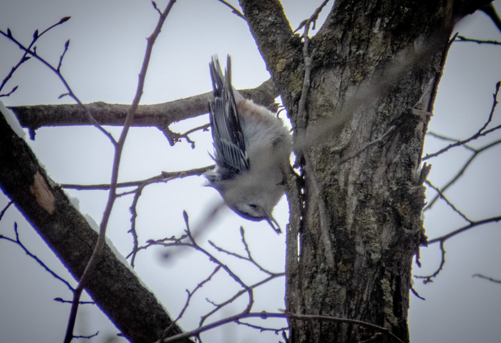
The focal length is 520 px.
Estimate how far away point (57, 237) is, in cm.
26.0
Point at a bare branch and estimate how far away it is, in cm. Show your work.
Pixel: (142, 111)
Opposite edges: (20, 121), (276, 95)
Apparent size = √((276 − 20)² + (121 − 95)²) = 257 px
Physical size ≈ 17.0 cm
Depth = focal length × physical size ÷ apparent size = 520 × 17.0 ÷ 257 = 34.4 cm
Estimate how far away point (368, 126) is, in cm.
25.5
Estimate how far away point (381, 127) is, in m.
0.254
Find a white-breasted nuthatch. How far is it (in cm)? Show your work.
Pixel: (246, 151)
Opposite edges: (216, 56), (276, 232)
Apparent size = √((276 − 216)² + (232 − 56)²) = 186 px
Physical size ≈ 15.5 cm
Depth = focal length × physical size ÷ apparent size = 520 × 15.5 ÷ 186 = 43.3 cm
